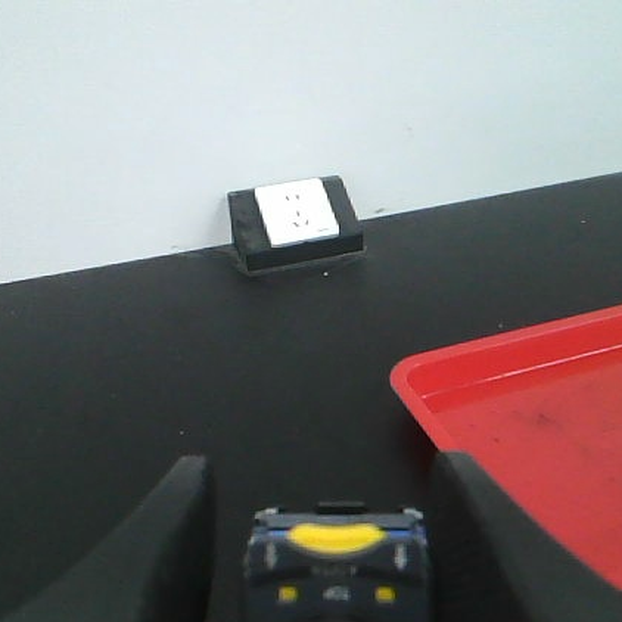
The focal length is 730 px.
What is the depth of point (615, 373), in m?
0.65
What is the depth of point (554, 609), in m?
0.07
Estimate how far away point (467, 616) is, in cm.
9.9
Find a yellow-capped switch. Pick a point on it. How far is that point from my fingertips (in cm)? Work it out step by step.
Where the fingertips would meet: at (328, 503), depth ≈ 12.0 cm
Yellow-capped switch: at (348, 538), depth ≈ 11.1 cm
Ahead = object depth - fingertip depth = 11.1 - 12.0 = -0.9 cm
Right of the fingertips ≈ 0.3 cm
Down from the fingertips ≈ 0.3 cm
Distance = √(ahead² + right² + down²) = √((-0.9)² + 0.3² + 0.3²) = 1.0 cm
